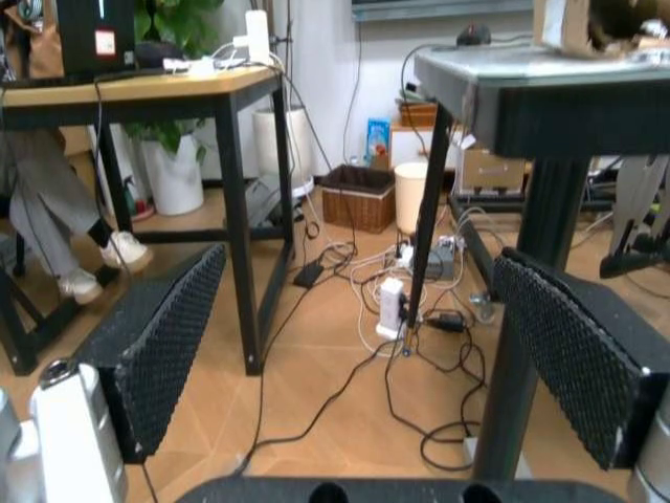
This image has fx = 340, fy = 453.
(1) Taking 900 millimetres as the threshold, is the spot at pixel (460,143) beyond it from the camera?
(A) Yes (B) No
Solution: A
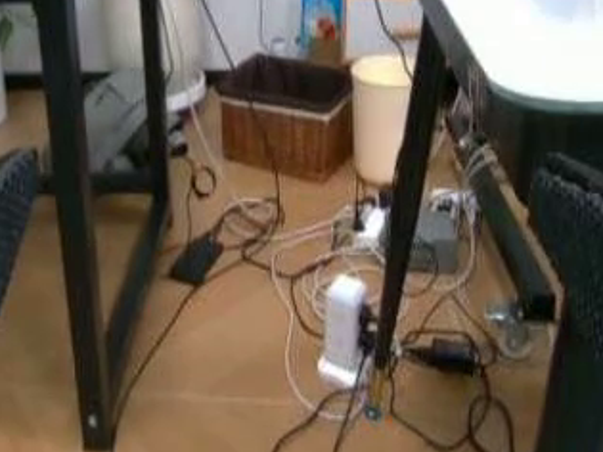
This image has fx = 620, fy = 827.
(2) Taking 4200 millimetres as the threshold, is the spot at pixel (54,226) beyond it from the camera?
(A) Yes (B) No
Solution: B
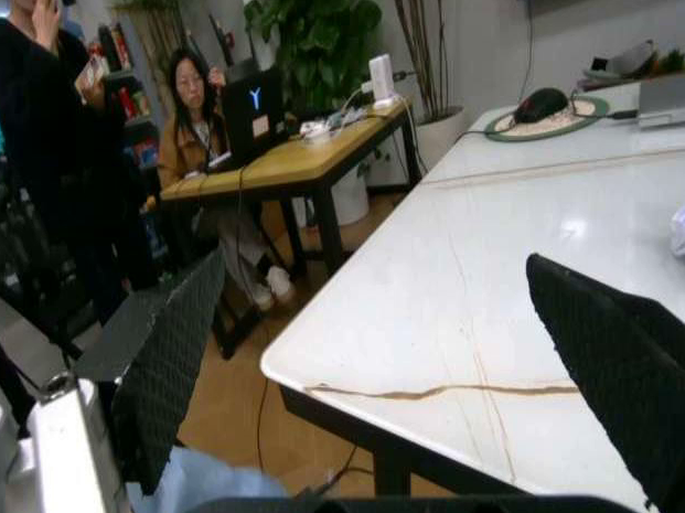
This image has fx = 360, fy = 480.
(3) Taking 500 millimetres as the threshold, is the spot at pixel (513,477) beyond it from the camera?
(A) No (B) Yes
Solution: A
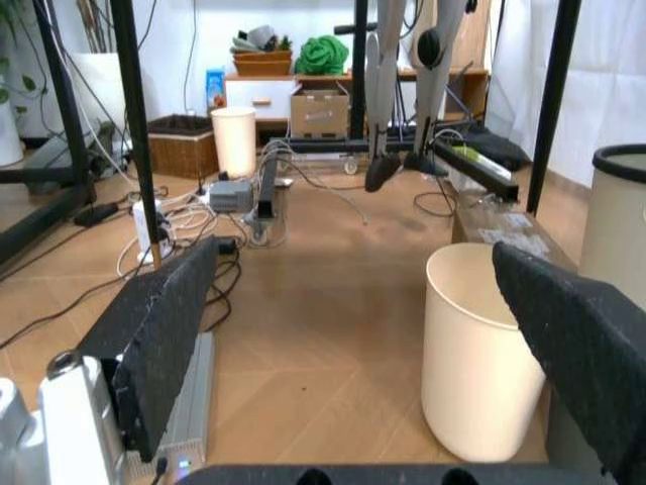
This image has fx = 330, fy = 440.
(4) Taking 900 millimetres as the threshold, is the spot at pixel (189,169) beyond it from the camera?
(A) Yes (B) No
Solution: A
